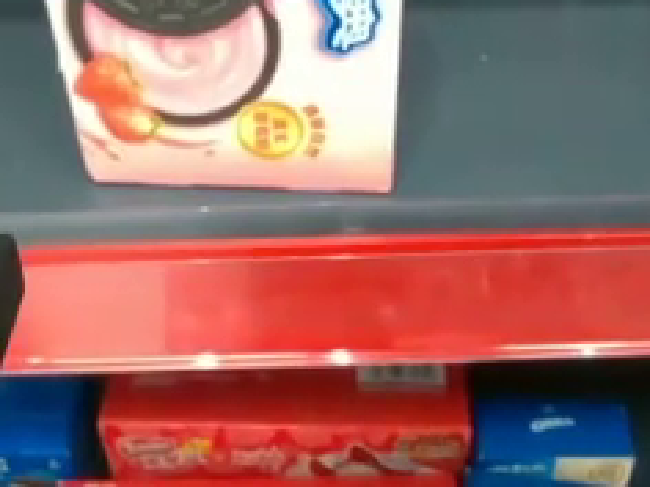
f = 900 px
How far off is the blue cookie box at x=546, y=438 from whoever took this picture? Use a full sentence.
Relative to the camera, the blue cookie box at x=546, y=438 sits at a depth of 20.4 in.
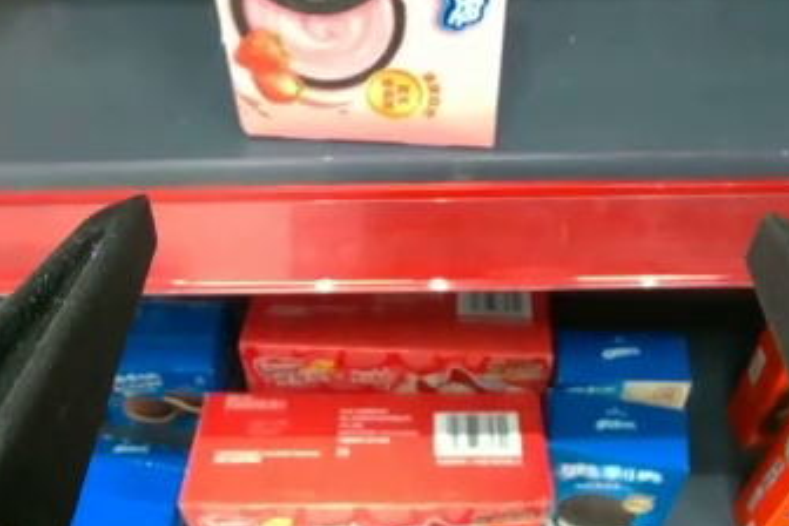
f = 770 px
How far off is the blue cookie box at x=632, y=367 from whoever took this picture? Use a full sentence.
Relative to the camera, the blue cookie box at x=632, y=367 sits at a depth of 20.6 in.
